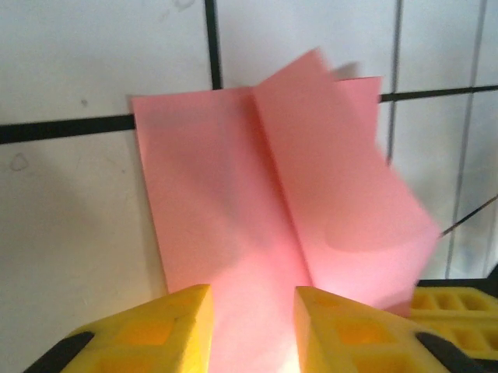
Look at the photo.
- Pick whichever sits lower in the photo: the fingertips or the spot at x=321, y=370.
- the spot at x=321, y=370
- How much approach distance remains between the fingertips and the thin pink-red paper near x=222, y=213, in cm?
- roughly 1.8 centimeters
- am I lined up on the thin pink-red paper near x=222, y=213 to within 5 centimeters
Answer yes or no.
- yes
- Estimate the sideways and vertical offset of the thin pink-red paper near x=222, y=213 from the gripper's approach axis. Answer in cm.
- left by 1.0 centimeters; up by 2.0 centimeters
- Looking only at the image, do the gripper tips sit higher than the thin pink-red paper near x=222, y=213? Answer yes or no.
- no
